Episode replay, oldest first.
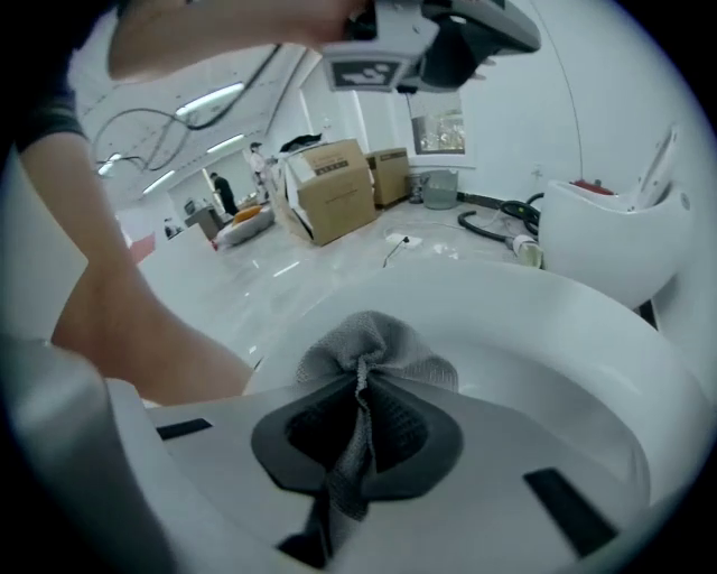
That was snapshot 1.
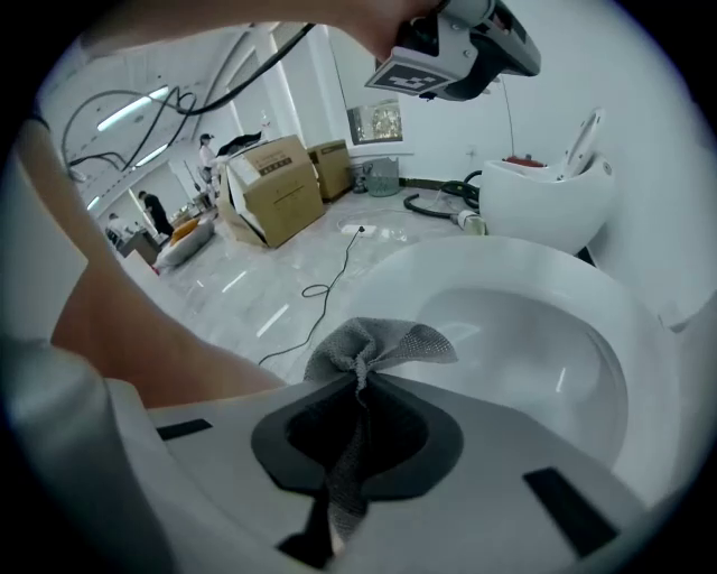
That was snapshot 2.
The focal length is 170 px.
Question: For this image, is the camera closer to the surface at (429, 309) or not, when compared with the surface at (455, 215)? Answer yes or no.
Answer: yes

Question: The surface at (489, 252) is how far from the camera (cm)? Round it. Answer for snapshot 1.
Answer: 84

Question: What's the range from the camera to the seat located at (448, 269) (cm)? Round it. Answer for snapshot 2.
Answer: 19

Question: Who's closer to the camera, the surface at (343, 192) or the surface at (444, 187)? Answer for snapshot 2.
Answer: surface at (444, 187)

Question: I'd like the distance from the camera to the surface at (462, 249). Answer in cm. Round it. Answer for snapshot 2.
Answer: 20

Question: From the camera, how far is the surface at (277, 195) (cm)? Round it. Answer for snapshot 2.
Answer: 100

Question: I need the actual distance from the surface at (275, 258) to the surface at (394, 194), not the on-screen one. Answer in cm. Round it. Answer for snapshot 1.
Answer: 134

